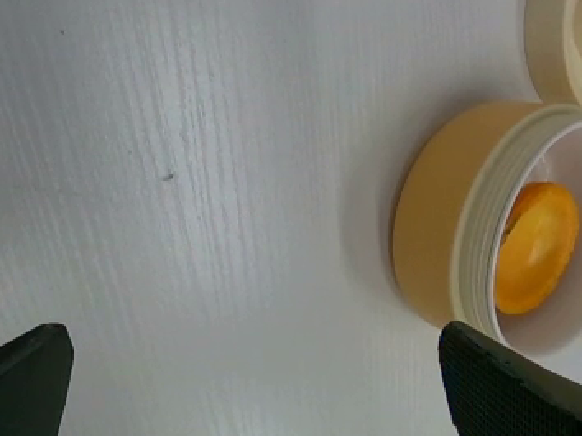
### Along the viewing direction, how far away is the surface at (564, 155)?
Seen from the camera, the surface at (564, 155) lies at a depth of 31.0 cm.

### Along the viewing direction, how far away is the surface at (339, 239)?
Seen from the camera, the surface at (339, 239) lies at a depth of 28.1 cm.

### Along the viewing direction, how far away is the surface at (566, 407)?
Seen from the camera, the surface at (566, 407) lies at a depth of 9.4 cm.

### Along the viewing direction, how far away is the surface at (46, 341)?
Seen from the camera, the surface at (46, 341) lies at a depth of 12.9 cm.

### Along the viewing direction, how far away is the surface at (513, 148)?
Seen from the camera, the surface at (513, 148) lies at a depth of 26.4 cm.

